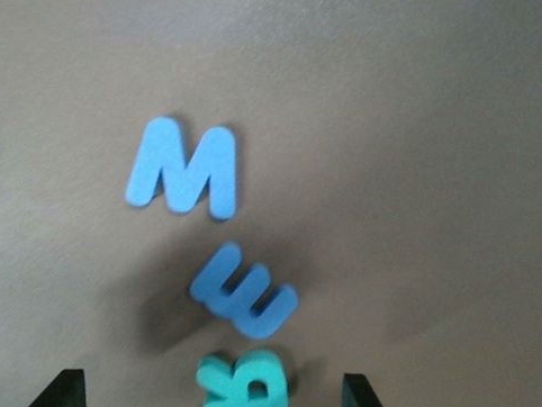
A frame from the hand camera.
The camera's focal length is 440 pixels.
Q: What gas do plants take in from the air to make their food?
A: Plants take in carbon dioxide to make their food.
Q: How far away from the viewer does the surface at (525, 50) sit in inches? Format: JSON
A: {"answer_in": 6.4}
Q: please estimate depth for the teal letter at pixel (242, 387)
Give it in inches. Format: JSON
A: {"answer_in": 6.5}
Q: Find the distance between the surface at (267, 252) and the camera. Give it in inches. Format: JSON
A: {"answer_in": 6.4}
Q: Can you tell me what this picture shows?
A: Two blue letters and a teal one lie on a plain grey-brown surface, with the dark tips of a gripper at the bottom edge.
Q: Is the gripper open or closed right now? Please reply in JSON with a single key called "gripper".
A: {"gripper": "open"}
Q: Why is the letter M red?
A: The letter M is actually blue, not red.
